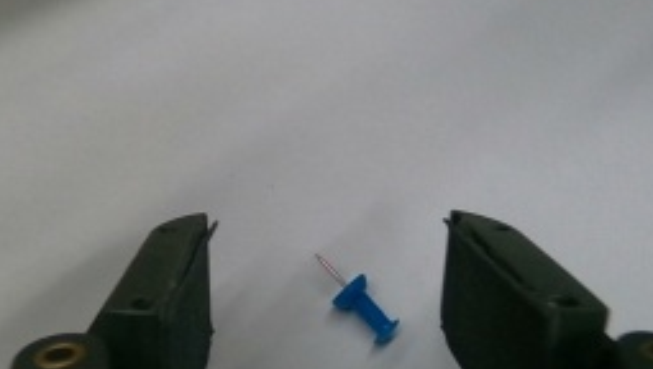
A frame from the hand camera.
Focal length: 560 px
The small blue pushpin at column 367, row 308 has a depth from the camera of 0.118 metres.
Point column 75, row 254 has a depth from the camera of 0.117 metres.
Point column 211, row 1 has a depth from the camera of 0.172 metres.
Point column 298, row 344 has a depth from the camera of 0.114 metres.
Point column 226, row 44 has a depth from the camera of 0.162 metres.
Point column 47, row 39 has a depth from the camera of 0.153 metres.
